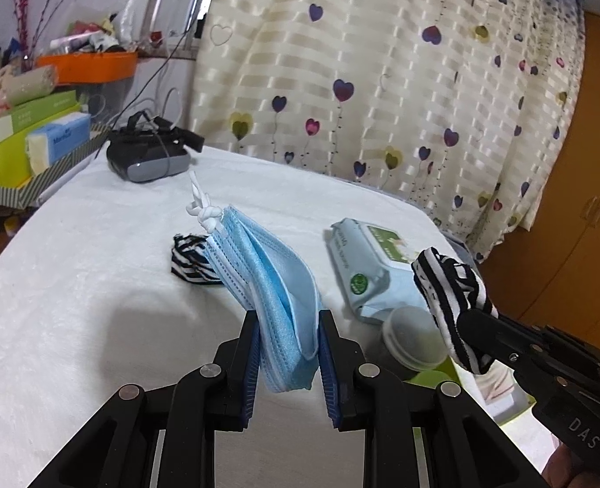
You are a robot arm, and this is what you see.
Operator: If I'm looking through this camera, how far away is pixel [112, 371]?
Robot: Around 0.159 metres.
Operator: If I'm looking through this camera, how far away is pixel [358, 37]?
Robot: Around 0.562 metres.
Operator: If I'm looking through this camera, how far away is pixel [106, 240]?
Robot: Around 0.259 metres.
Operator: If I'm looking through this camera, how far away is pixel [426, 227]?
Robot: Around 0.579 metres.
